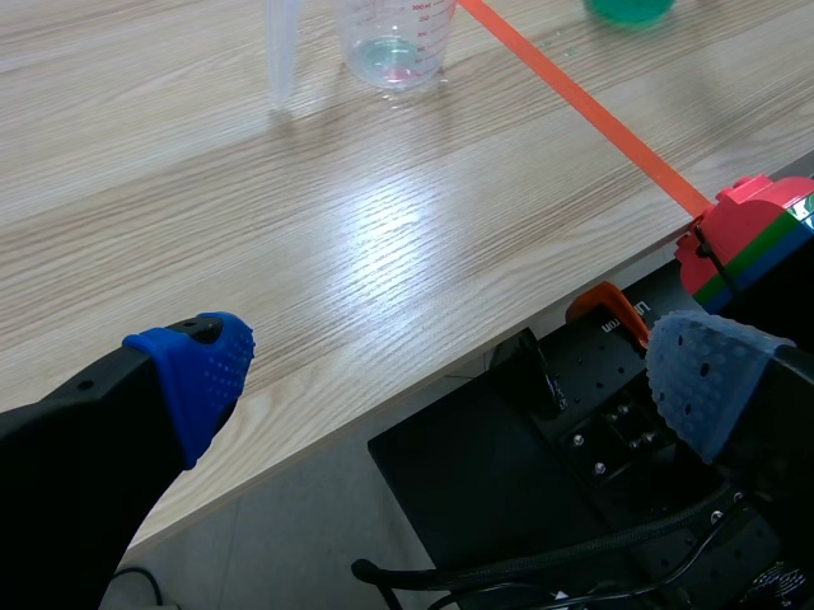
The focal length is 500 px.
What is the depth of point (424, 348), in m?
0.264
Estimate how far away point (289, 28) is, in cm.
29.8
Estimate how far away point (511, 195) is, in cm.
31.7
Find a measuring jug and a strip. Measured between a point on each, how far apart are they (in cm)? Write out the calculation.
Measuring jug: at (391, 38), depth ≈ 31.6 cm
Strip: at (623, 139), depth ≈ 34.6 cm
Gap across the image ≈ 17.0 cm
Depth gap = 34.6 - 31.6 = 3.0 cm
Straight-line distance = sqrt(gap across the image^2 + depth gap^2) = sqrt(17.0^2 + 3.0^2) = 17.3 cm
